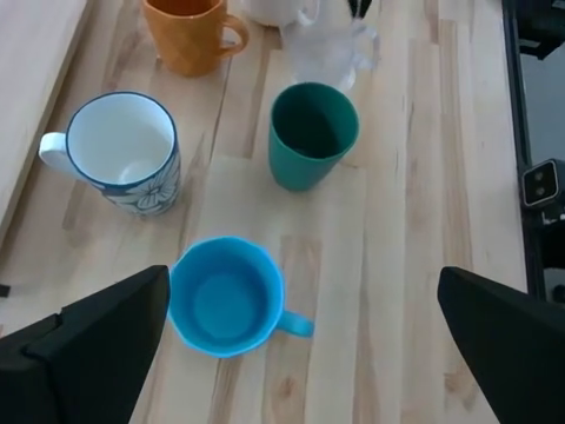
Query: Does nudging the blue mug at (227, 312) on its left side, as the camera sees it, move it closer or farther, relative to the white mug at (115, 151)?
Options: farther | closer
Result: farther
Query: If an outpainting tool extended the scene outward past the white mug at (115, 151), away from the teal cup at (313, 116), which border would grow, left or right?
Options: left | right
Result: left
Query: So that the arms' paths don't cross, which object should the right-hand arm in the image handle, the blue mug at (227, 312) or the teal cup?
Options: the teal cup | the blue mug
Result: the teal cup
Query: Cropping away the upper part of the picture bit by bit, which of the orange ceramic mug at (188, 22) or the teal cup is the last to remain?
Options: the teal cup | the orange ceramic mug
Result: the teal cup
